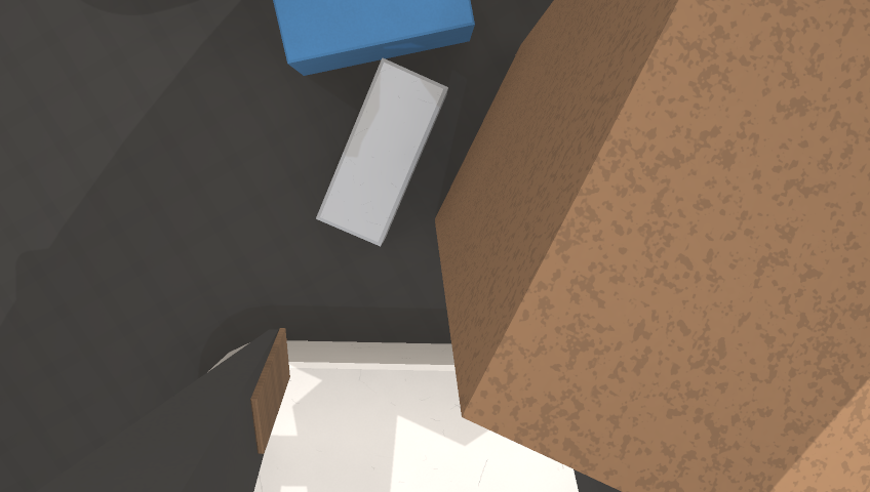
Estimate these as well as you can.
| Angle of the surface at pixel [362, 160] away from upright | 90 deg |
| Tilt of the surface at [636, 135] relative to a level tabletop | 0 deg |
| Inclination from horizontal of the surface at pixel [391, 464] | 0 deg |
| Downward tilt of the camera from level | 83 deg |
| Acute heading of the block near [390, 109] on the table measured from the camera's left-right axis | 66 deg |
